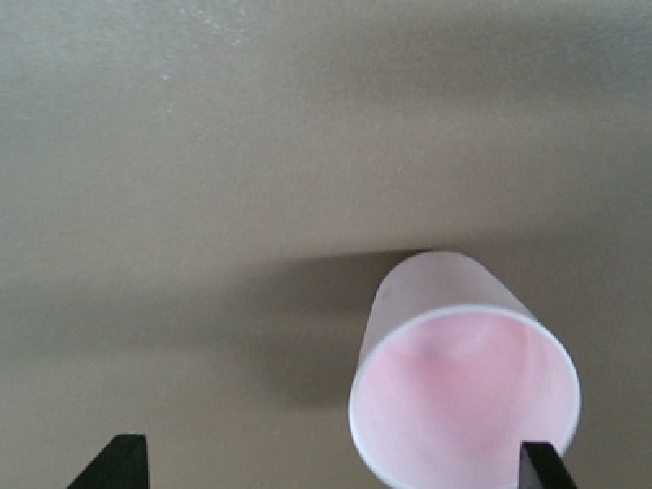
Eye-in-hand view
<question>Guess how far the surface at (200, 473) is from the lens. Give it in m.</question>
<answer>0.320 meters</answer>
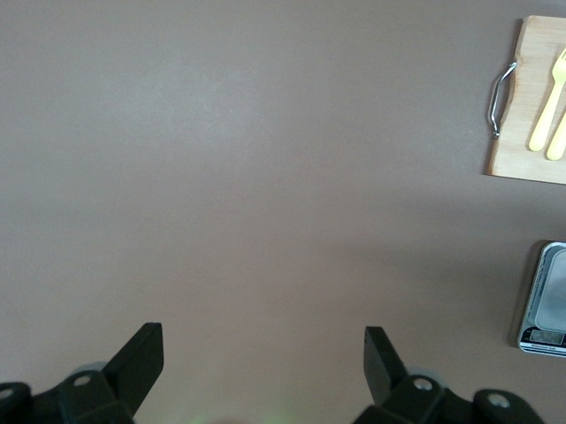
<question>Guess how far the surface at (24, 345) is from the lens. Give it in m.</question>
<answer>0.682 meters</answer>
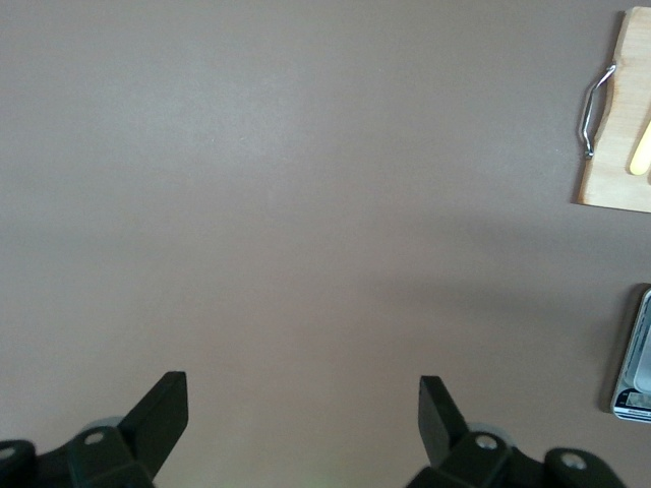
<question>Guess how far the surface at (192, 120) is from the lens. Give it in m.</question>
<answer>0.544 meters</answer>
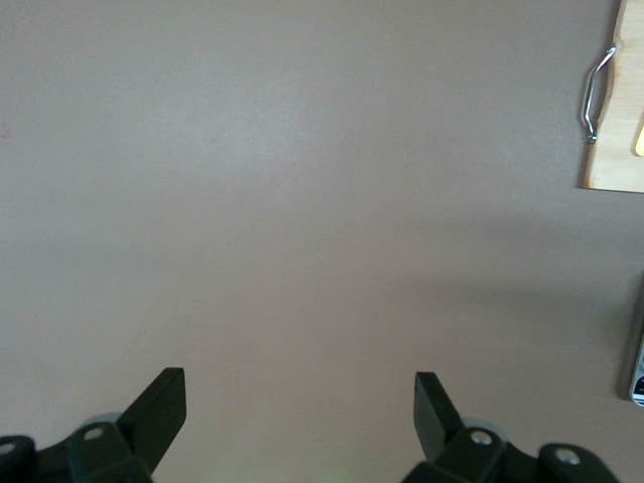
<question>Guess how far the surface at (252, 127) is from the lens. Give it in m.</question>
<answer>0.562 meters</answer>
